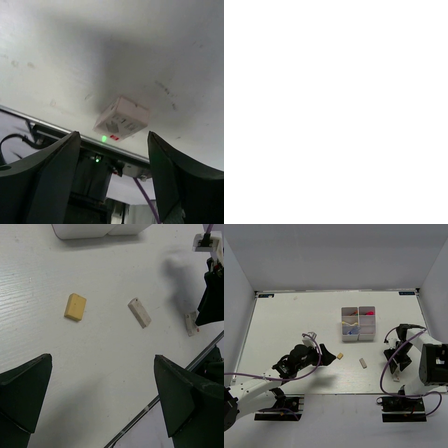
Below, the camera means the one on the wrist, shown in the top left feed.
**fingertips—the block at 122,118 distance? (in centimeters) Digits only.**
1.6

